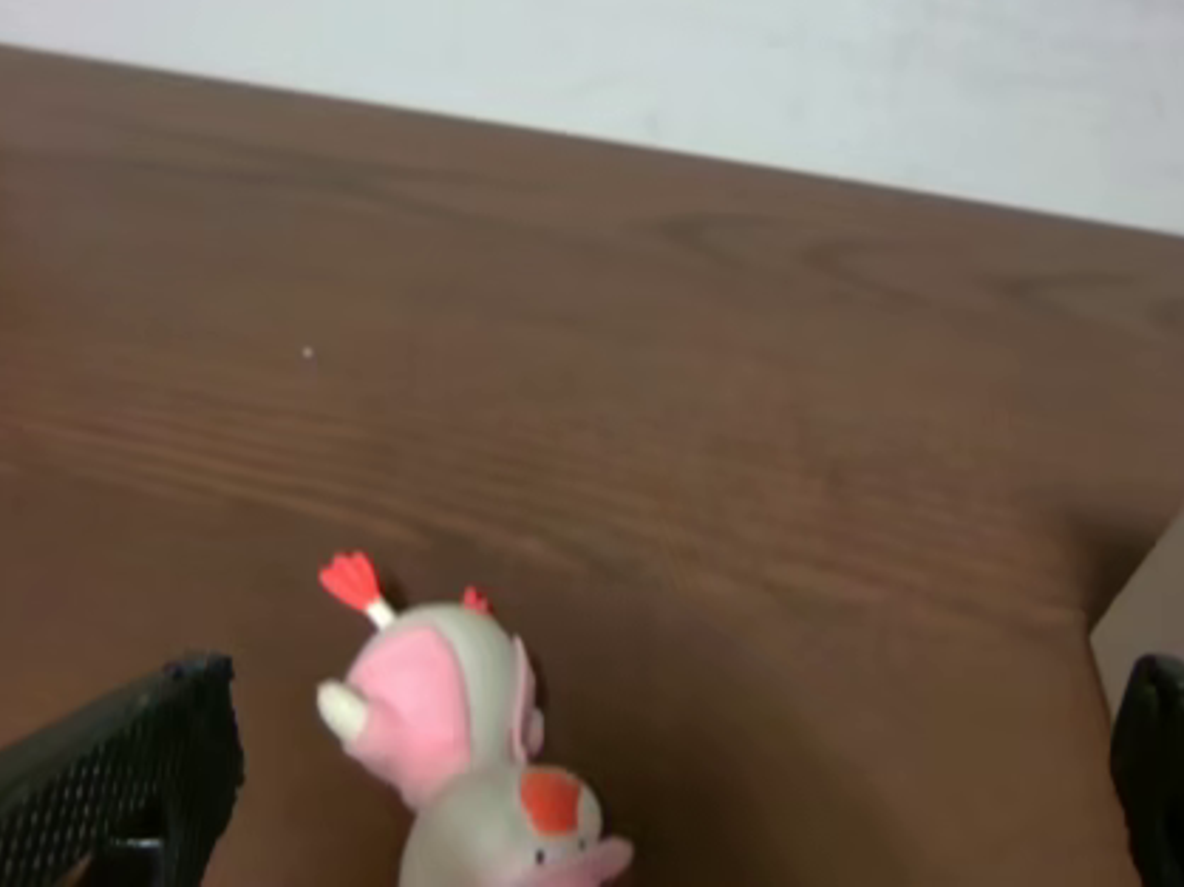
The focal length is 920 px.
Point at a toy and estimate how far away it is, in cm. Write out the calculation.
Location: (426, 712)
Opposite edges: (372, 773), (535, 686)
Apparent size = √((535 - 372)² + (773 - 686)²) = 185 px
Real size ≈ 4.9 cm
Depth = focal length × real size / apparent size = 920 × 4.9 / 185 = 24.4 cm
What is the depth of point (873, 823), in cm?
28.6
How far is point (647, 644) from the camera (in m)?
0.325
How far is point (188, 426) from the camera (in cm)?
37.6
